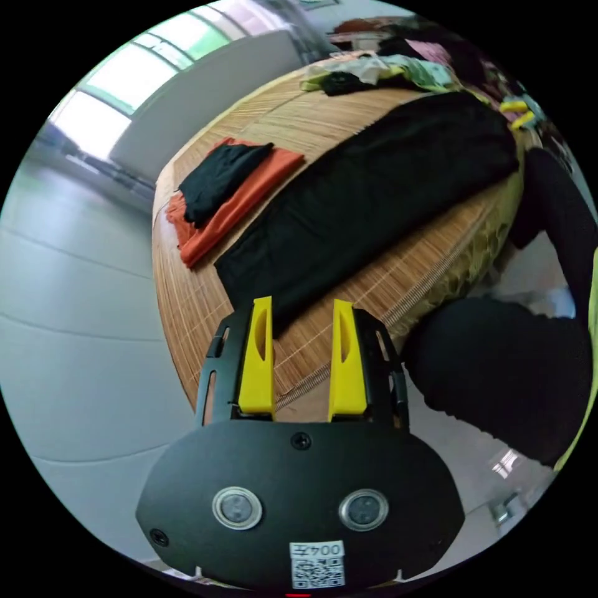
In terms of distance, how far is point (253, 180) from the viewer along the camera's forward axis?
0.310 m

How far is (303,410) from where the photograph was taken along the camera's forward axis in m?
0.222

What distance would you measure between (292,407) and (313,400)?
0.101 feet

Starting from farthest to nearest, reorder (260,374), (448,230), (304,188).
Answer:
(304,188) > (448,230) > (260,374)

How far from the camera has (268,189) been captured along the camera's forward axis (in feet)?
0.981

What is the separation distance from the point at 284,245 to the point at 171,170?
3.627 ft

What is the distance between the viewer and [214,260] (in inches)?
12.42

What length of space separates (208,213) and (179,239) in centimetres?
10.2

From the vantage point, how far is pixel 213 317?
0.278 meters

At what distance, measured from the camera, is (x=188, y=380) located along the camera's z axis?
26.6 cm

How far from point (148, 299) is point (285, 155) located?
1295 mm

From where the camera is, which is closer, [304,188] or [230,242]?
[304,188]

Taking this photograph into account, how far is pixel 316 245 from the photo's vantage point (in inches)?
9.12

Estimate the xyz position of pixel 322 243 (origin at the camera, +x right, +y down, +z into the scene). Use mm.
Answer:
(29, -82, 228)

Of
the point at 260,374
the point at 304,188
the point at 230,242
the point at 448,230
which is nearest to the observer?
the point at 260,374

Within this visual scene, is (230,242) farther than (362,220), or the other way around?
(230,242)

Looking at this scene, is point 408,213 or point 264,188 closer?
point 408,213

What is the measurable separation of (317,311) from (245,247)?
0.169 m

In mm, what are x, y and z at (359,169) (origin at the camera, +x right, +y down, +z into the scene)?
(95, -222, 229)

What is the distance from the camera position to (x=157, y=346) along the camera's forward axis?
2.773 ft

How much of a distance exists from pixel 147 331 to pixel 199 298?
3.138ft

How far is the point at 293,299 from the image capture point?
0.231 m

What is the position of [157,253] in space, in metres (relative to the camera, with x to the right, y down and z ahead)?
(-0.437, -0.153, 0.413)
